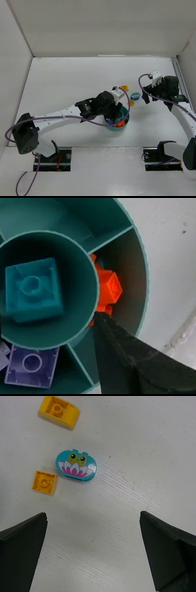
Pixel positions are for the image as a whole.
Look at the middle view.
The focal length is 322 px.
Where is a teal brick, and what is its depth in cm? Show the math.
Pixel: (33, 289)
Edge pixels: (27, 263), (35, 321)
Span in pixels = √((35 − 27)² + (321 − 263)²) = 59 px
Real span ≈ 3.4 cm
Depth = focal length × real span / span in pixels = 322 × 3.4 / 59 = 18.6 cm
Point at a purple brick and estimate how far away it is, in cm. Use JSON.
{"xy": [31, 366], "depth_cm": 21.3}
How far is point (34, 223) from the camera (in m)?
0.255
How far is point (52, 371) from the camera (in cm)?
21.3
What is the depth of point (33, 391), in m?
0.212
